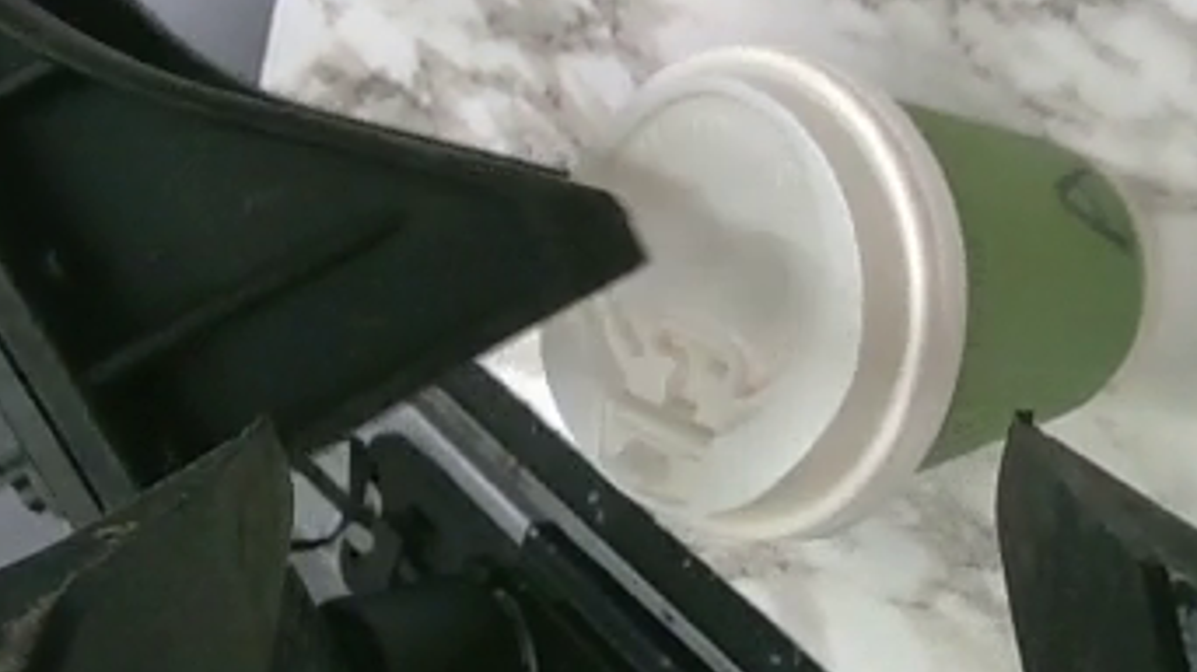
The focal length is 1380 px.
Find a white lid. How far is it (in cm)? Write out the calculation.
Position in the image: (761, 383)
Endpoints: (712, 531), (814, 63)
Size in pixels = √((814 − 712)² + (531 − 63)²) = 479 px
Physical size ≈ 8.2 cm
Distance = focal length × physical size ÷ size in pixels = 1380 × 8.2 ÷ 479 = 23.6 cm
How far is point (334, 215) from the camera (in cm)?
19.5
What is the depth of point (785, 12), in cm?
38.1
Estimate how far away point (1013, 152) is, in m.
0.28
